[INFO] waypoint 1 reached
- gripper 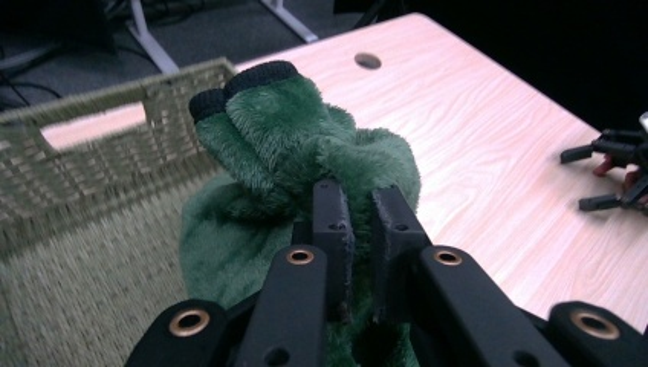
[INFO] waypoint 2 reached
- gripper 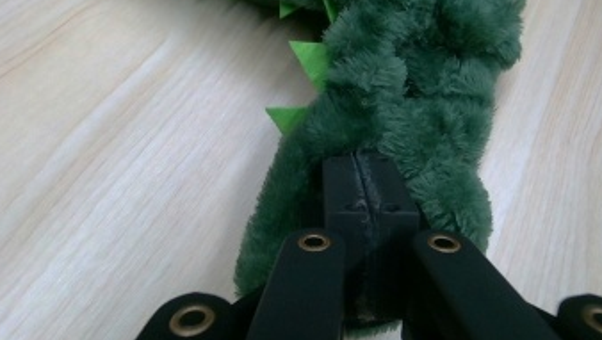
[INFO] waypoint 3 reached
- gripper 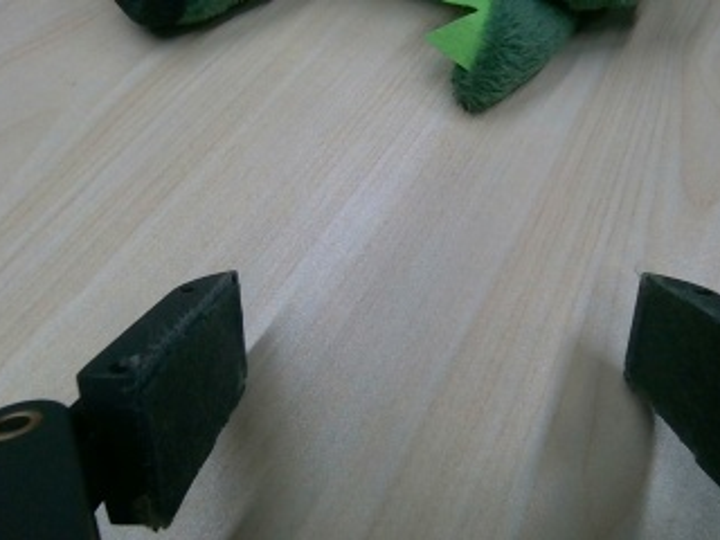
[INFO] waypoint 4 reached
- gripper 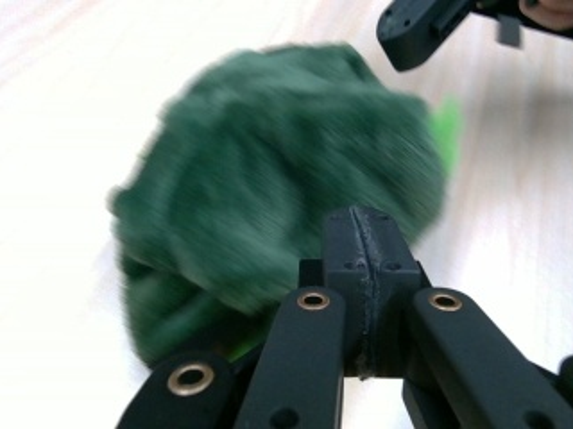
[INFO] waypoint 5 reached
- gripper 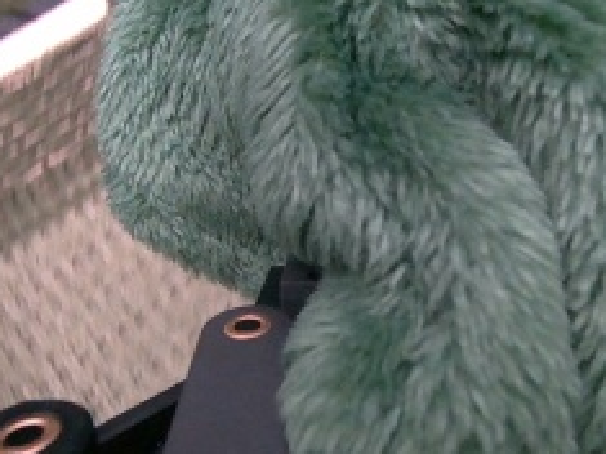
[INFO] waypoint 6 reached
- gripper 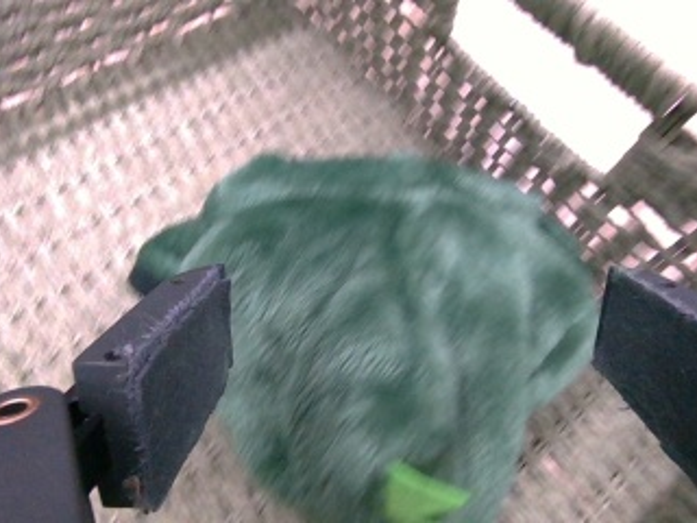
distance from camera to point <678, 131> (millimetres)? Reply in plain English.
Looks like 126 mm.
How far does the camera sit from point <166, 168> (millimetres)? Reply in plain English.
Roughly 247 mm.
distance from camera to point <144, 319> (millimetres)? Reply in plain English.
About 76 mm from the camera.
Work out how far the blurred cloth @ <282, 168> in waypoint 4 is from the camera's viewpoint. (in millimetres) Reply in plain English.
The camera is 148 mm from the blurred cloth @ <282, 168> in waypoint 4.
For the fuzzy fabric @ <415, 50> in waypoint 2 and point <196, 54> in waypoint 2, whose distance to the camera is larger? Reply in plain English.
Point <196, 54> in waypoint 2 is deeper.
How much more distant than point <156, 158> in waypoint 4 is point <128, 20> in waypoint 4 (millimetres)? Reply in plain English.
157 mm.
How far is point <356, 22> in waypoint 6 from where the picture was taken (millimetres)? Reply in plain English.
It's about 243 mm away.
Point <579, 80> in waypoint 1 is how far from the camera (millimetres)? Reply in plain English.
1055 mm.
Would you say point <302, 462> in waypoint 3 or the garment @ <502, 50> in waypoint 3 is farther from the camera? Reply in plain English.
My answer is the garment @ <502, 50> in waypoint 3.
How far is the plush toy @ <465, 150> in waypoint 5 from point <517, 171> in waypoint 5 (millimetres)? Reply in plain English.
Around 7 mm, point to point.
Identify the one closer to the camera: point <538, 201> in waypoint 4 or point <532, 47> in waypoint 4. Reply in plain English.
Going with point <538, 201> in waypoint 4.
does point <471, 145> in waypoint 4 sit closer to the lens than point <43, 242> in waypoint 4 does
No
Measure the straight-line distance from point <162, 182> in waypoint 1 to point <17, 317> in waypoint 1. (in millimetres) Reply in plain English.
Somewhere around 164 mm.
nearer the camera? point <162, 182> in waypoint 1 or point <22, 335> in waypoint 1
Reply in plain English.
It's point <22, 335> in waypoint 1.
